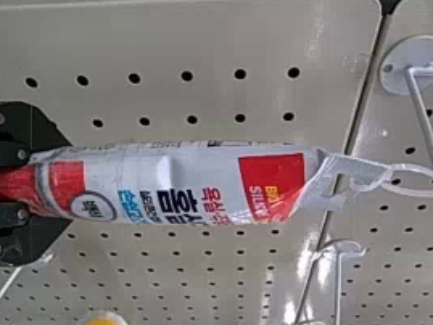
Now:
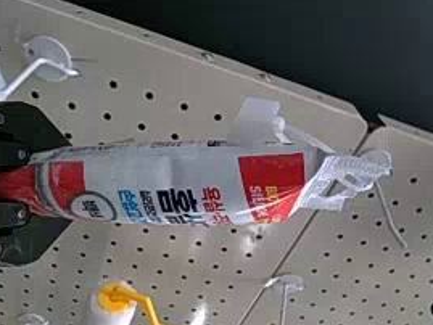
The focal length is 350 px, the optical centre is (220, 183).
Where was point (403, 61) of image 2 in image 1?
out of view
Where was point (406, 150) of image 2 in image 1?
out of view
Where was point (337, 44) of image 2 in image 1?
out of view
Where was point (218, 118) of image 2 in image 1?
[136, 78]
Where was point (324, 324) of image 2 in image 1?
[413, 282]
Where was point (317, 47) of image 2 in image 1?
out of view
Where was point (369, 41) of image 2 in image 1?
out of view
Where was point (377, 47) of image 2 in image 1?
out of view
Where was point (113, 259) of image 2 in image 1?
[125, 268]
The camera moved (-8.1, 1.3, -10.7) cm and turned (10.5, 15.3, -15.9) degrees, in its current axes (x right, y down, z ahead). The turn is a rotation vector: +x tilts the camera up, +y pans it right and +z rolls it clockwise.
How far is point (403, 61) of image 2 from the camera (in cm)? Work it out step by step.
Match in image 1: out of view, so can't triangulate
Depth by eye ≈ 29.4 cm
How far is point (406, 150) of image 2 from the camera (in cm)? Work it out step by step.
Match in image 1: out of view, so can't triangulate
Depth by eye ≈ 31.0 cm
